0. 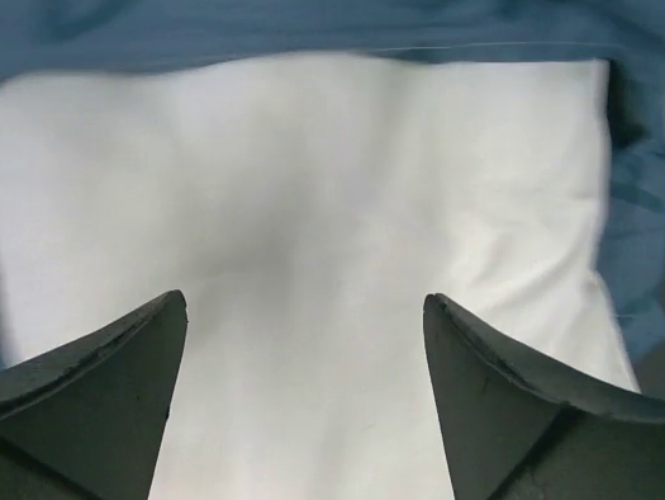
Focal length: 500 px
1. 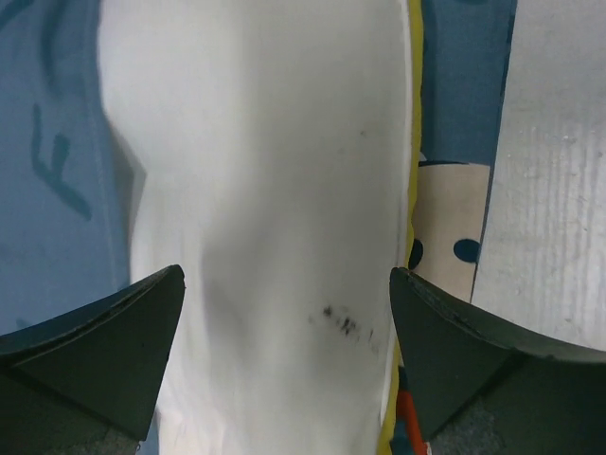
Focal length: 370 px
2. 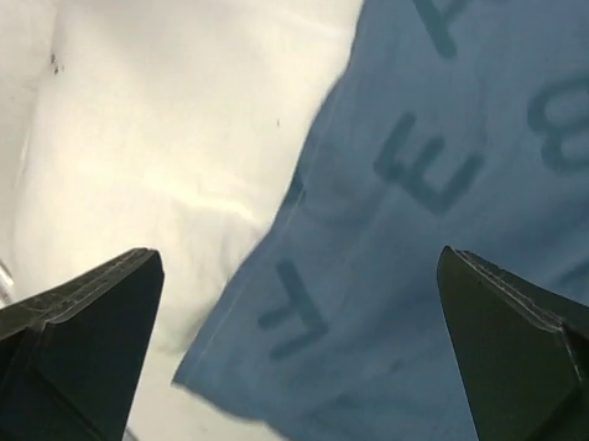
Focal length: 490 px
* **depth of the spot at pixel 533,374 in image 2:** 8.8 cm
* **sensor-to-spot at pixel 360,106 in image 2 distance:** 32.7 cm
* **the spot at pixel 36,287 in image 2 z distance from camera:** 41.8 cm
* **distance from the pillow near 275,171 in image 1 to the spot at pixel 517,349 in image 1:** 14.5 cm
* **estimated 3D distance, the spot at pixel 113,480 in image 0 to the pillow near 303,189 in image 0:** 16.7 cm
